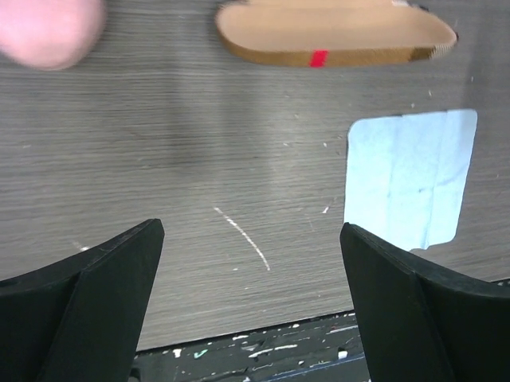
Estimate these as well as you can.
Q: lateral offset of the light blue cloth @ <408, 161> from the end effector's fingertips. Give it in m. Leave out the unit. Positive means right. 0.140
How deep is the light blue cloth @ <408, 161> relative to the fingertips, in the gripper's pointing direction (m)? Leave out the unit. 0.119
